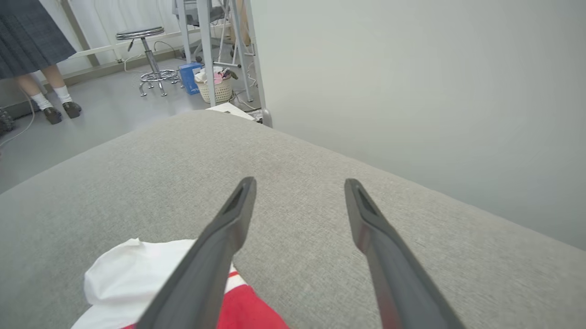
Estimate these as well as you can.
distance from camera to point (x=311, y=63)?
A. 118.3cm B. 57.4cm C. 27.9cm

B.

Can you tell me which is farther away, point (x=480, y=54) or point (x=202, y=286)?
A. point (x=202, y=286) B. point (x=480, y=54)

B.

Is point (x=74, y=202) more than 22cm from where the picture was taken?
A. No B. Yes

B.

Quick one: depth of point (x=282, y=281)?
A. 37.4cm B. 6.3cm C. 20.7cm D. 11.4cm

C.

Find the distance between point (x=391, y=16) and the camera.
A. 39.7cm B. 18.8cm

A.

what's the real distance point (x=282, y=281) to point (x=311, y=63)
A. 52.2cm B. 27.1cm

A.

